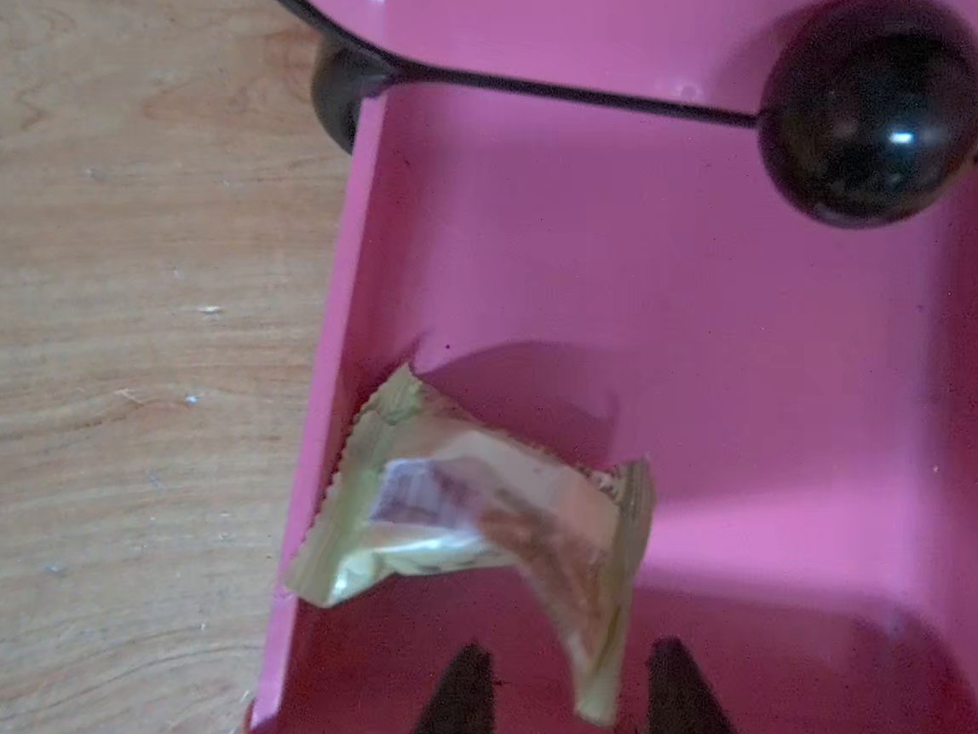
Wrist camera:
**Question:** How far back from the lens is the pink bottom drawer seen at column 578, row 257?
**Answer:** Close to 157 mm.

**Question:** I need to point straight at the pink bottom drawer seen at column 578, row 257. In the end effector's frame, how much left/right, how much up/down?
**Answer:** It's 1 mm right and 39 mm up in the gripper's frame.

